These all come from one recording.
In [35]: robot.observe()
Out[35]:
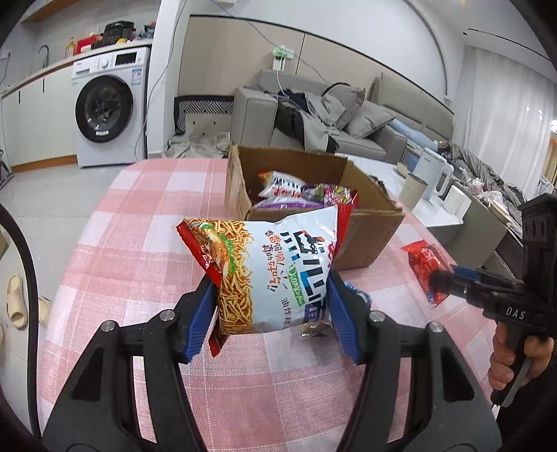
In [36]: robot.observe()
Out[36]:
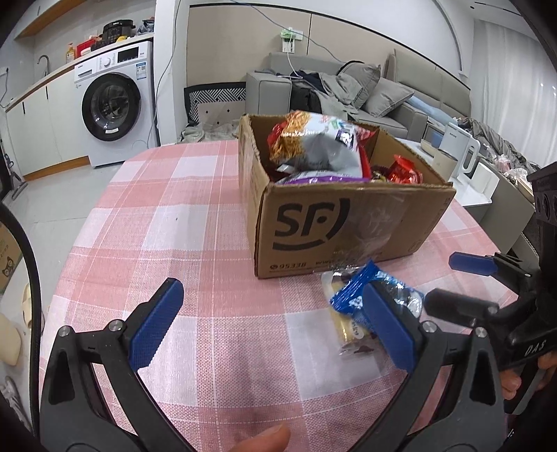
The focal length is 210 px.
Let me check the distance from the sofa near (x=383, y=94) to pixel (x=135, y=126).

204.5 centimetres

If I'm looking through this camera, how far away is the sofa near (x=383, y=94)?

151.5 centimetres

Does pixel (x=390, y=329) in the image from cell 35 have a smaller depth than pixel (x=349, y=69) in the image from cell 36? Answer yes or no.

yes

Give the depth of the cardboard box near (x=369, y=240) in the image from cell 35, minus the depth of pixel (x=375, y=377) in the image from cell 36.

12.5 centimetres

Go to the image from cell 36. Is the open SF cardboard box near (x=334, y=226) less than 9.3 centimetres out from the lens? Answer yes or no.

no

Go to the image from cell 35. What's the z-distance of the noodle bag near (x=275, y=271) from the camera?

10.0 centimetres

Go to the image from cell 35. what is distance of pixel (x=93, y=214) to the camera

28.2 centimetres

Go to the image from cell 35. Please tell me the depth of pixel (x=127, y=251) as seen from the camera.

24.8 centimetres

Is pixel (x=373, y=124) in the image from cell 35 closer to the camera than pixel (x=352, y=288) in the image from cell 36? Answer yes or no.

no

